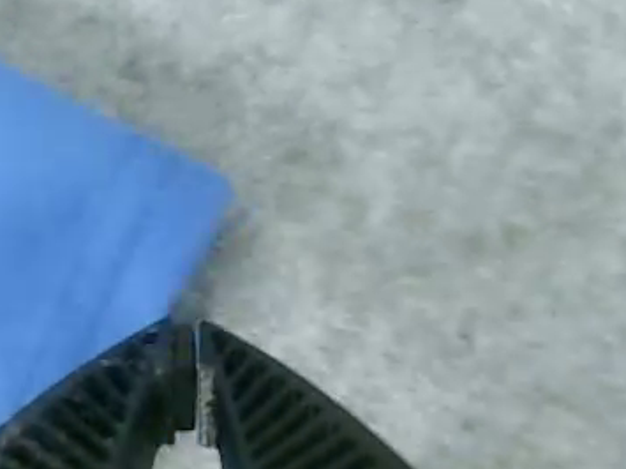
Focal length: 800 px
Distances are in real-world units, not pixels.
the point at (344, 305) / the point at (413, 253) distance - 1.8 centimetres
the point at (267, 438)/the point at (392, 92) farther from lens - The point at (392, 92)
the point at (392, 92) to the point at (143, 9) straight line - 5.0 centimetres
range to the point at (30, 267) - 13.7 centimetres
